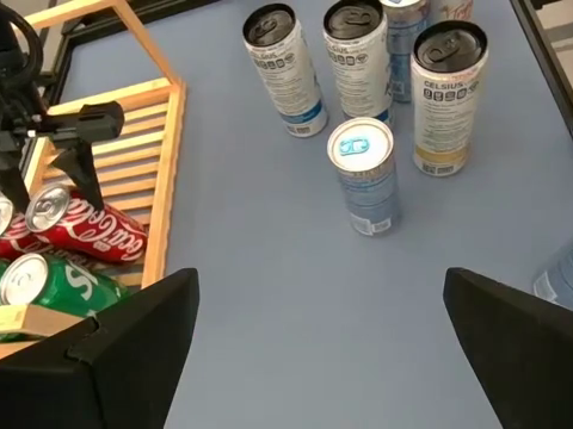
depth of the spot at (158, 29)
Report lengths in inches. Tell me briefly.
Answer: From where the picture was taken, the spot at (158, 29) is about 26.9 in away.
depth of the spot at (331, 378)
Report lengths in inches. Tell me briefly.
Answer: From where the picture was taken, the spot at (331, 378) is about 14.2 in away.
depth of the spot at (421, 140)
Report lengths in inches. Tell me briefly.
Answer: From where the picture was taken, the spot at (421, 140) is about 14.8 in away.
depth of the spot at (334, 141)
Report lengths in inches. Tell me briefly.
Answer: From where the picture was taken, the spot at (334, 141) is about 12.6 in away.
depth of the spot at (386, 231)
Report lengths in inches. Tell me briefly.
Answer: From where the picture was taken, the spot at (386, 231) is about 16.0 in away.
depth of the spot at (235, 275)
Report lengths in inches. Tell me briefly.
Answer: From where the picture was taken, the spot at (235, 275) is about 17.1 in away.
